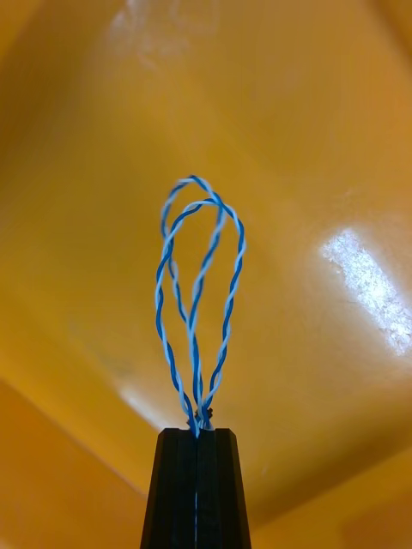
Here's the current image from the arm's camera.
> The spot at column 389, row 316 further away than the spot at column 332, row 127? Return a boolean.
True
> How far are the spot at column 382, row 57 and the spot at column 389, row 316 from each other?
Looks like 0.122 metres.
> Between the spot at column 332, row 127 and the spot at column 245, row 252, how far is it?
Roughly 0.069 metres in a straight line.
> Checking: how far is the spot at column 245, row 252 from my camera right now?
I'd estimate 0.171 metres.
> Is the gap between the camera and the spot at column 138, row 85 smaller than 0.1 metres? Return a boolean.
False
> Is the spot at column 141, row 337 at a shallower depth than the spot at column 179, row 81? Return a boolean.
False
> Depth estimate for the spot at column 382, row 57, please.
It's about 0.140 metres away.
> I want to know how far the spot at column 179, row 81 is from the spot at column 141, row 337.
approx 0.130 metres
